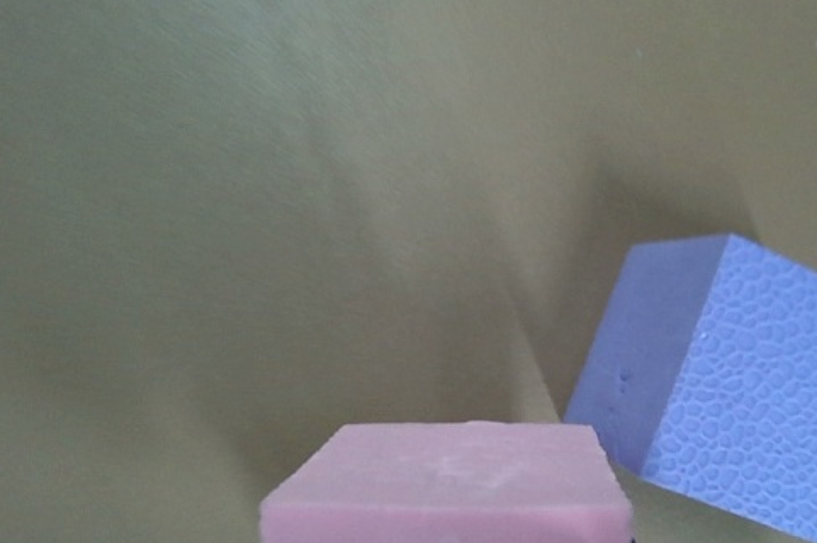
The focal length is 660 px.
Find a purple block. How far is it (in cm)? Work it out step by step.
Position in the image: (746, 380)
Endpoints: (702, 499), (791, 261)
Size in pixels = √((791 − 702)² + (499 − 261)²) = 254 px
Actual size ≈ 5.9 cm
Distance from the camera = focal length × actual size ÷ size in pixels = 660 × 5.9 ÷ 254 = 15.3 cm
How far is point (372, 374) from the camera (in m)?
0.19
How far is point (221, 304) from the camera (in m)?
0.18
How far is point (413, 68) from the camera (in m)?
0.19
